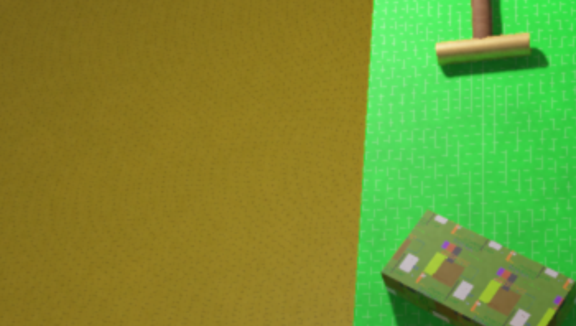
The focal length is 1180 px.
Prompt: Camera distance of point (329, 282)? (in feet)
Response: 7.2

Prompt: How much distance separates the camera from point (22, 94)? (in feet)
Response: 8.8

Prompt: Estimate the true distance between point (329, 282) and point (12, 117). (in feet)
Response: 2.8

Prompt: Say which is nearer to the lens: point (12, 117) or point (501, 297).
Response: point (501, 297)

